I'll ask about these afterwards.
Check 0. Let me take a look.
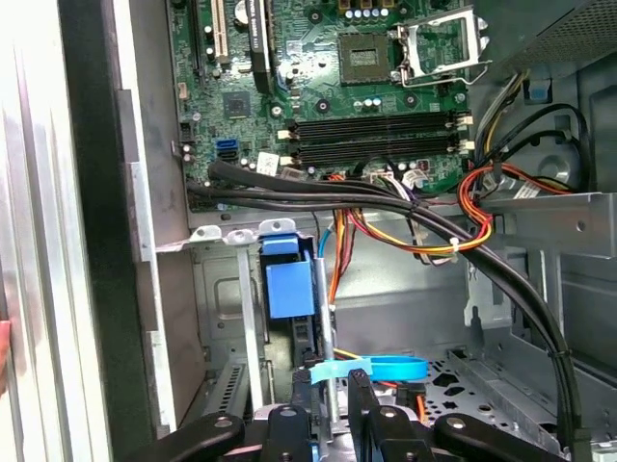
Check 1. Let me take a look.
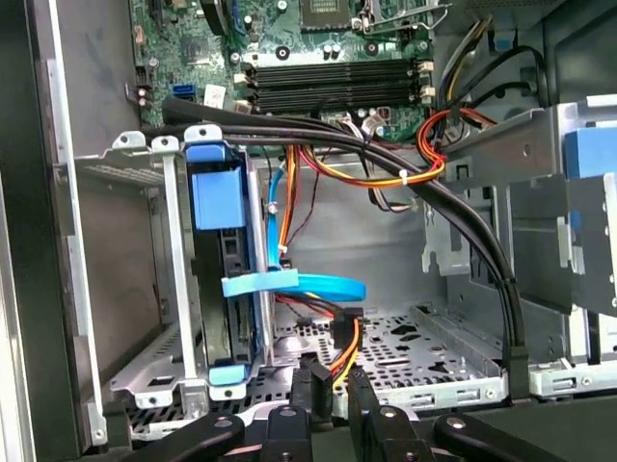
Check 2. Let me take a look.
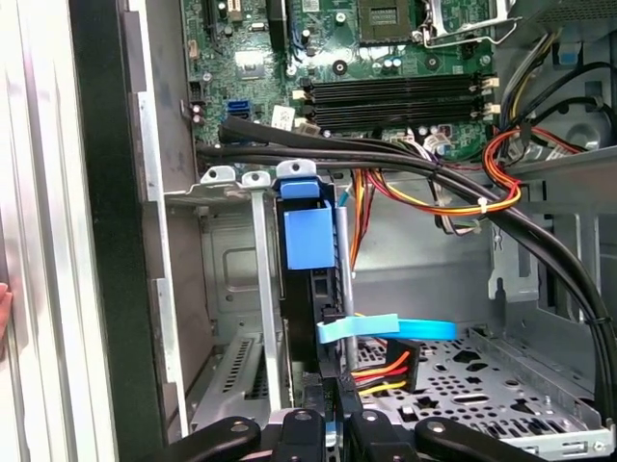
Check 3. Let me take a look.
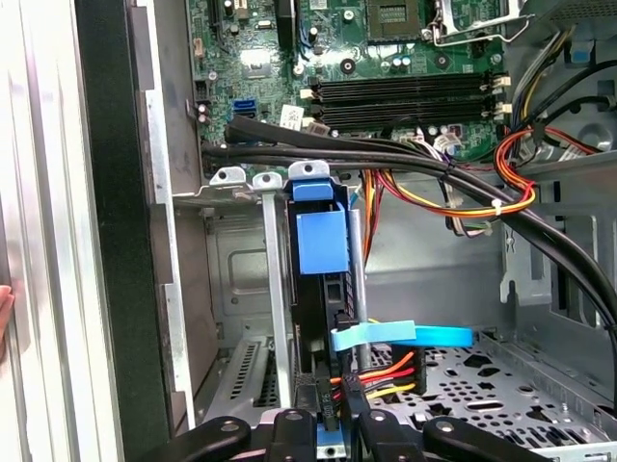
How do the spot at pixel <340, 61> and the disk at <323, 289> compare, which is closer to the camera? The disk at <323, 289>.
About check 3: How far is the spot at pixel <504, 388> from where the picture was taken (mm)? Approximately 236 millimeters.
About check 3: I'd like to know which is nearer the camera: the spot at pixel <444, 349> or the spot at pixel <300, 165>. The spot at pixel <300, 165>.
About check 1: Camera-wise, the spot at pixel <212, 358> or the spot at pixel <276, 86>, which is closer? The spot at pixel <212, 358>.
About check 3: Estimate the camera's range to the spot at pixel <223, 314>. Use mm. Approximately 316 millimeters.
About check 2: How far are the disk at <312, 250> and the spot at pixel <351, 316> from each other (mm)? Approximately 38 millimeters.
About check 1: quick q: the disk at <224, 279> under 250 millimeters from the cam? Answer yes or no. Yes.
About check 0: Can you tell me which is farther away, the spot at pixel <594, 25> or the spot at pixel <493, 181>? The spot at pixel <493, 181>.
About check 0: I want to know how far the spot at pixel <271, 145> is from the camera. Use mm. Approximately 320 millimeters.
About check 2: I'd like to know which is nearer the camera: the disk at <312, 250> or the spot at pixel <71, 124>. The disk at <312, 250>.
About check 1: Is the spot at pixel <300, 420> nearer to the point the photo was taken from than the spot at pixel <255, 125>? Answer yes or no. Yes.
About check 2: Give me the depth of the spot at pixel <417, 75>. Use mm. Approximately 305 millimeters.
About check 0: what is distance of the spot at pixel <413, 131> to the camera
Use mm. Approximately 323 millimeters.
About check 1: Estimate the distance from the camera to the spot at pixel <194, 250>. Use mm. Approximately 185 millimeters.
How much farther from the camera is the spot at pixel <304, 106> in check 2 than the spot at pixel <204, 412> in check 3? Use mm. 83 millimeters.
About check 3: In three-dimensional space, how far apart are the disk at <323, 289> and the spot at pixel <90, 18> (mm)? Approximately 139 millimeters.
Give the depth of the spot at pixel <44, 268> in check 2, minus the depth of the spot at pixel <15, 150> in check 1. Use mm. 165 millimeters.
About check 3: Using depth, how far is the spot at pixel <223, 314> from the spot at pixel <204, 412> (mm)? Approximately 118 millimeters.
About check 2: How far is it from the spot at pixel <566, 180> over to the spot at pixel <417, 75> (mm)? Approximately 138 millimeters.
